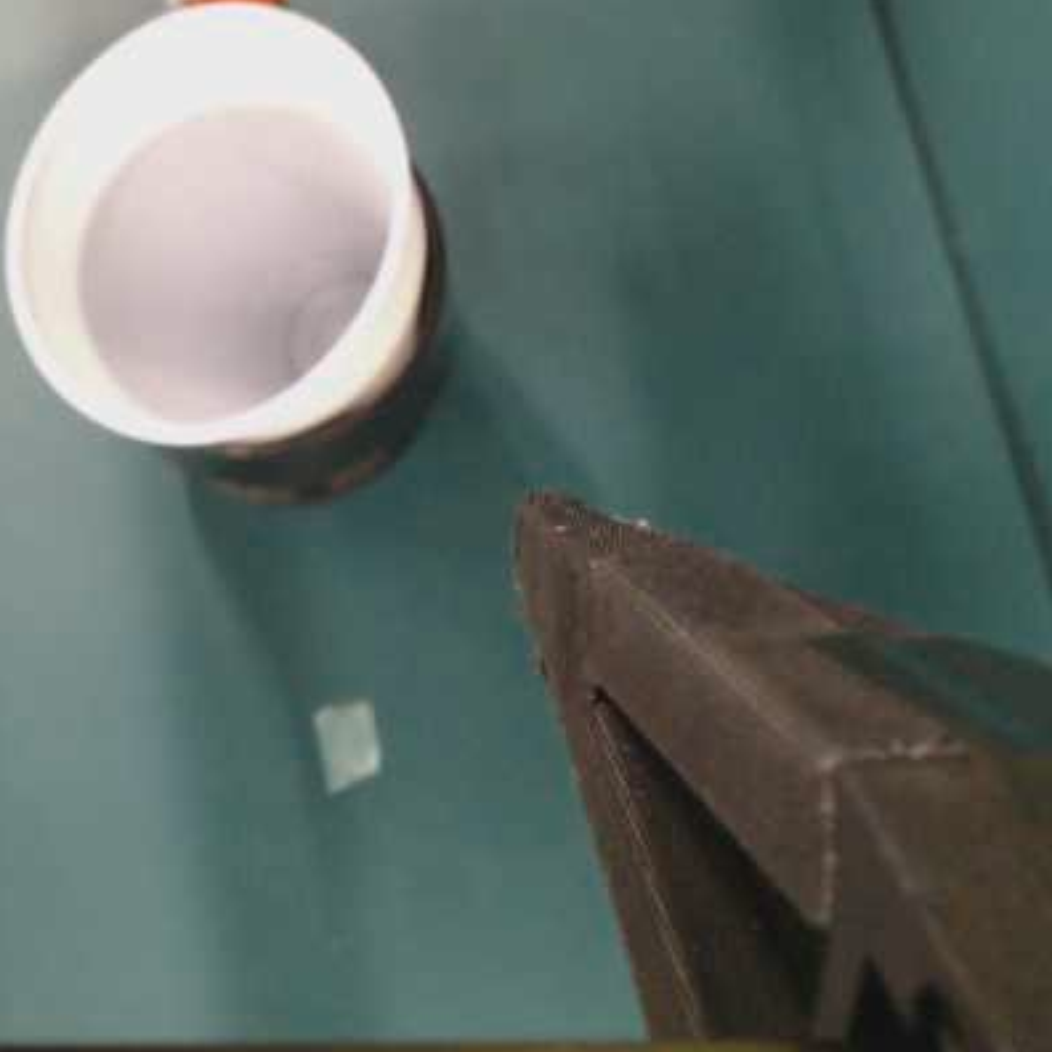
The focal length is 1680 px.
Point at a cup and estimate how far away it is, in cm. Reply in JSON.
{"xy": [227, 248], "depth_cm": 34.7}
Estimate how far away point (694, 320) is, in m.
0.366
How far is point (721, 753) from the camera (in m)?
0.082
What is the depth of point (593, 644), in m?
0.106
